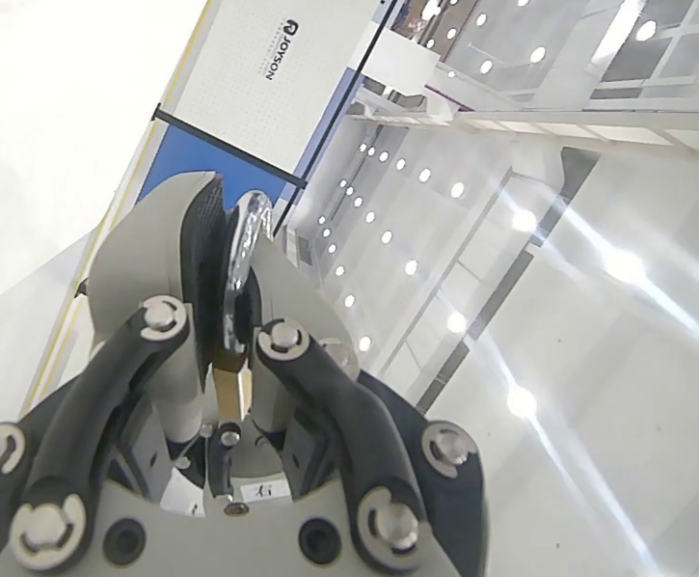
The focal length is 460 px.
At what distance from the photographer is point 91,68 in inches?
13.36

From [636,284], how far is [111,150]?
878.5 centimetres

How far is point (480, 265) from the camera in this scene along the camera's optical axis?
30.932 feet

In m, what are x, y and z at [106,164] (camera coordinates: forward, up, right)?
(0.537, 0.158, -0.311)

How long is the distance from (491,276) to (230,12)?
24.530 feet

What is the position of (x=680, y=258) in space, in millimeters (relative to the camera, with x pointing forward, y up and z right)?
(7648, 467, 4701)

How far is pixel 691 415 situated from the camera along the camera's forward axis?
24.180 feet

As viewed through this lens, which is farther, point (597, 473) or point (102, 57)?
point (597, 473)

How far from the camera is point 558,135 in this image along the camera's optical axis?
8858 mm

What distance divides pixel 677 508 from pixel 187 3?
874.0 centimetres

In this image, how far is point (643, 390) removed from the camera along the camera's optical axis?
778.0 cm

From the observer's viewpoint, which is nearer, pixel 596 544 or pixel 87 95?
pixel 87 95

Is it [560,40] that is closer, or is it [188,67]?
[188,67]

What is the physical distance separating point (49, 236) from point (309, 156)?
285.5cm

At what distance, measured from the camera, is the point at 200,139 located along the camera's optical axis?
3.071 metres

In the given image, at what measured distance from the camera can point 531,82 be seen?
8562 mm

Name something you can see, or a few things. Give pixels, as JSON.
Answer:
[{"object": "shackle", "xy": [248, 233]}]

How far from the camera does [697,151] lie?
7.532 metres
